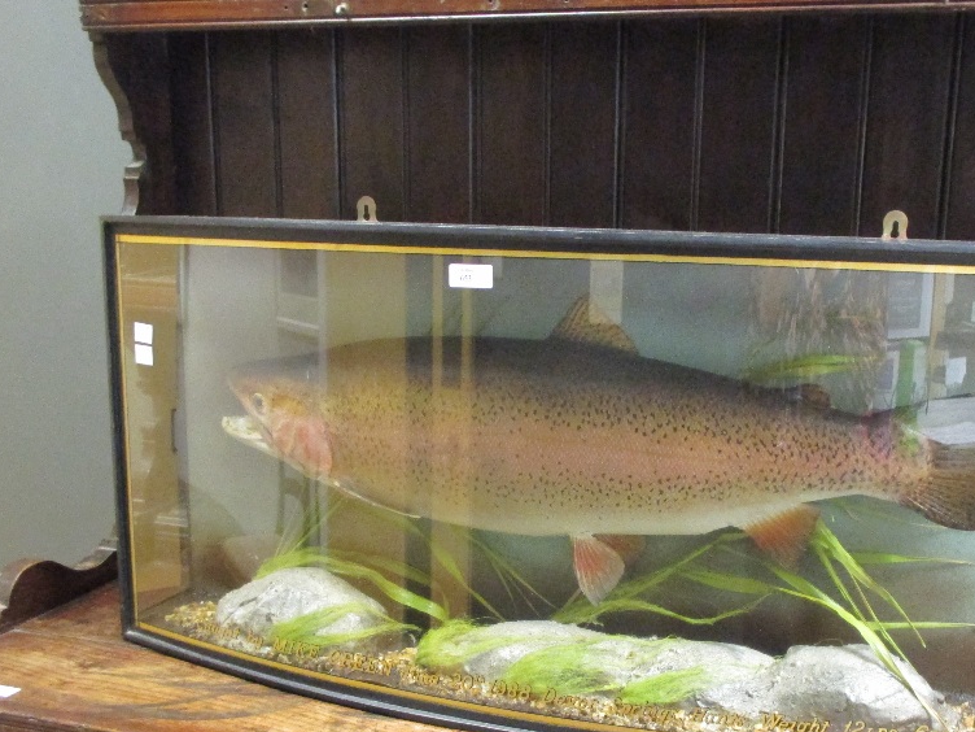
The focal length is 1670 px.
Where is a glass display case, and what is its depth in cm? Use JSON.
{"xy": [650, 483], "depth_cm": 144.1}
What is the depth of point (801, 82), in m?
1.693
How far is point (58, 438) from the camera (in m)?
2.175
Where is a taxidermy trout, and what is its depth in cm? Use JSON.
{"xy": [589, 445], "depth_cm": 145.0}
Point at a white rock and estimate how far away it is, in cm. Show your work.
Pixel: (296, 602)
Opposite edges: (217, 602), (377, 602)
Apparent size = 377 - 217 = 160 px
Real size: about 15.3 cm
Depth = focal length * real size / apparent size = 1670 * 15.3 / 160 = 159.7 cm
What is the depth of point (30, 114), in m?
2.068
